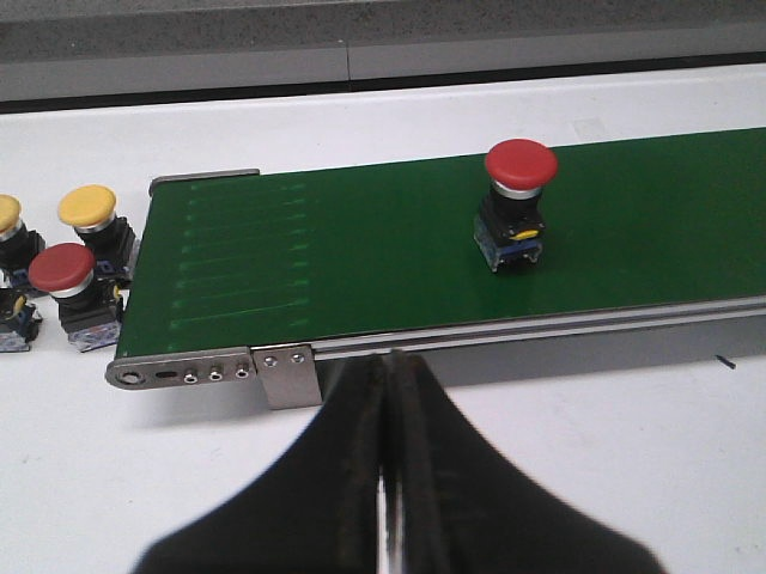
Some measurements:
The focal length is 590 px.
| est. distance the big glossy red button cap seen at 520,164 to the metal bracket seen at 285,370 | 7.0 in |
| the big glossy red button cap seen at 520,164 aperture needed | 1.5 in |
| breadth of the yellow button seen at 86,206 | 1.4 in |
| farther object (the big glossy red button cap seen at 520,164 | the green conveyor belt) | the green conveyor belt |
